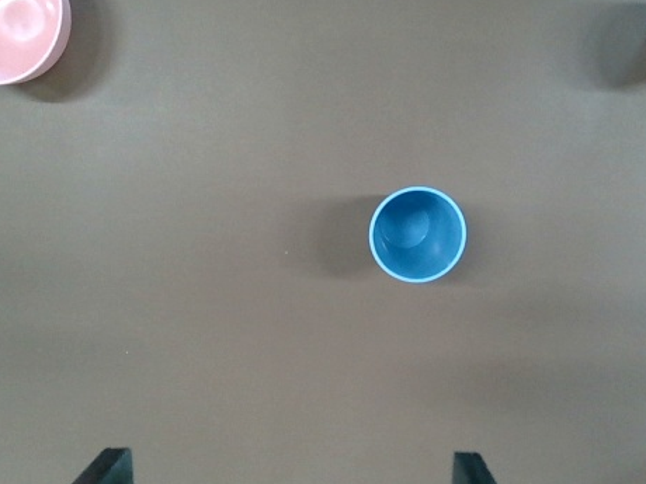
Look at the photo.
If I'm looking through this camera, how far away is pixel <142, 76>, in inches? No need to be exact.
21 inches, roughly.
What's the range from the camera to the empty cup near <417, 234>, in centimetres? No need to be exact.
About 54 centimetres.
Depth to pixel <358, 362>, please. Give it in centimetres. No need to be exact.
It's roughly 57 centimetres from the lens.
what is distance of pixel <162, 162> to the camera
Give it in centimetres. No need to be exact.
55 centimetres.
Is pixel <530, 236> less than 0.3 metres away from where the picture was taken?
No
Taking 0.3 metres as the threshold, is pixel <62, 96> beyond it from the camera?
Yes
